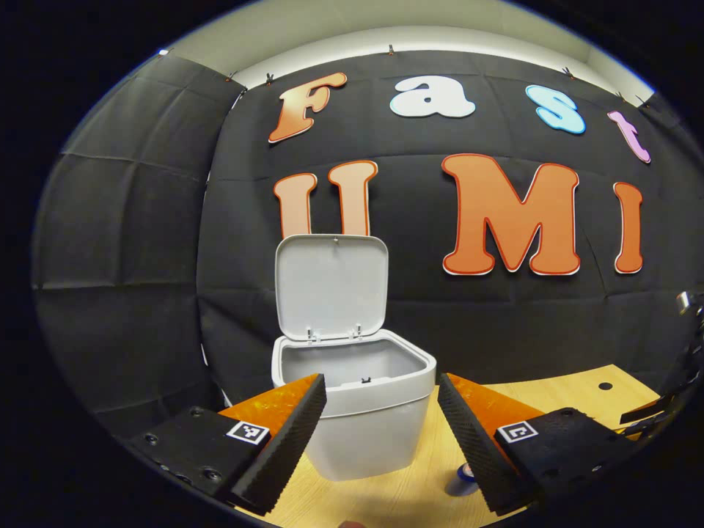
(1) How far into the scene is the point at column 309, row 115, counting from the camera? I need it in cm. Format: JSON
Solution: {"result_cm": 68.7}
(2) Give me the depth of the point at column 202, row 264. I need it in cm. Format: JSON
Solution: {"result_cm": 80.3}
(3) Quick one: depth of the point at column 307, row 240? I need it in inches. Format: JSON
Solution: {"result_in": 17.3}
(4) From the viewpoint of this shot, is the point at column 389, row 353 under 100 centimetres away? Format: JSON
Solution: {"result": true}
